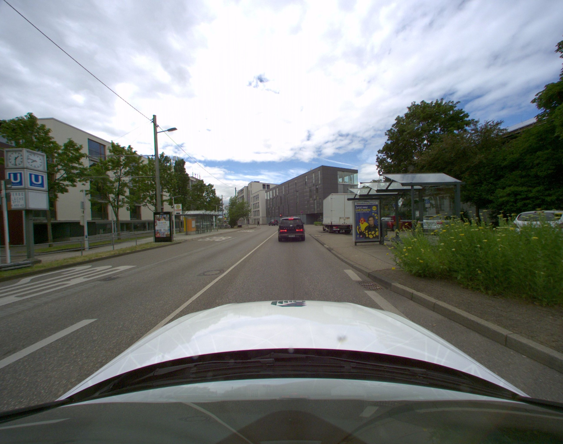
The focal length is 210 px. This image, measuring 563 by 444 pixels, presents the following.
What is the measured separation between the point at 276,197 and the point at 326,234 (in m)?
56.8

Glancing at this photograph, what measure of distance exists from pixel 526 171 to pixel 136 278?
2007cm

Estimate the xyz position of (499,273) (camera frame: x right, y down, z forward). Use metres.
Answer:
(3.72, 0.90, 3.65)

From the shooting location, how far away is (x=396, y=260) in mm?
5669

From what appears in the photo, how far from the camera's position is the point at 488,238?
3802 millimetres

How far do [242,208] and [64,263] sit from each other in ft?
125

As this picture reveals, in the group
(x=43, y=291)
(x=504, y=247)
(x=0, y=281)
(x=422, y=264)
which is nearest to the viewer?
(x=504, y=247)

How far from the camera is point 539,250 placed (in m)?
3.39

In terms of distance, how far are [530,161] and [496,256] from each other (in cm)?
1371

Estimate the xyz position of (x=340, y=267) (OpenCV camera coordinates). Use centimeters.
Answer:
(175, 147, 666)

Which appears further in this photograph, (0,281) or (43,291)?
(0,281)

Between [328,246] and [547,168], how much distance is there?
1229 centimetres

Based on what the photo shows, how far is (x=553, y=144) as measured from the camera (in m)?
11.1

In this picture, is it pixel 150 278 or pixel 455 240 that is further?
pixel 150 278

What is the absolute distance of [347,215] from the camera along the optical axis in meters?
17.7

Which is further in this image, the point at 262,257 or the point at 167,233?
the point at 167,233

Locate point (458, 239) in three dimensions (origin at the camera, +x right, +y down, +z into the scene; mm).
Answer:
(3331, 362, 4047)

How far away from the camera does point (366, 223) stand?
10.5 m

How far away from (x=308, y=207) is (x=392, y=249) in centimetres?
4818

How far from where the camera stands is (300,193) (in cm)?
5669

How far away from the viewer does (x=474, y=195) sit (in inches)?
568

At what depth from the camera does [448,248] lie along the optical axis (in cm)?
419

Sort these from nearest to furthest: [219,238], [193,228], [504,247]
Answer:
[504,247] → [219,238] → [193,228]
